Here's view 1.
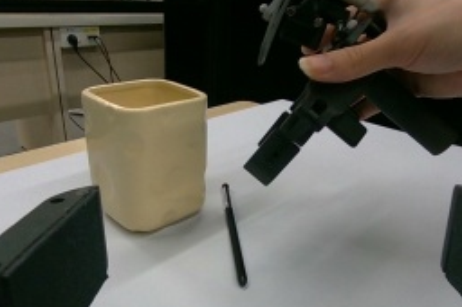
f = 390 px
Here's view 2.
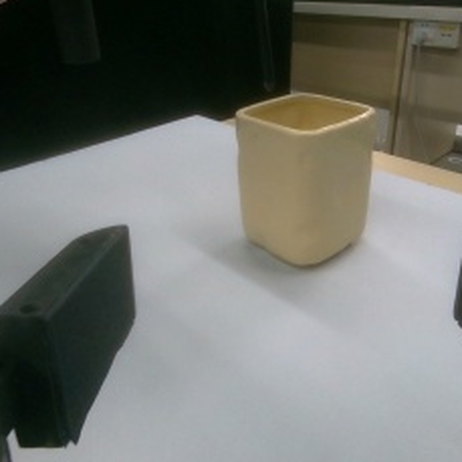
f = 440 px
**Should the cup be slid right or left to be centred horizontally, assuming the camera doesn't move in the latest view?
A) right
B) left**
B)

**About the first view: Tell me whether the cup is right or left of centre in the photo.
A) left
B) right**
A)

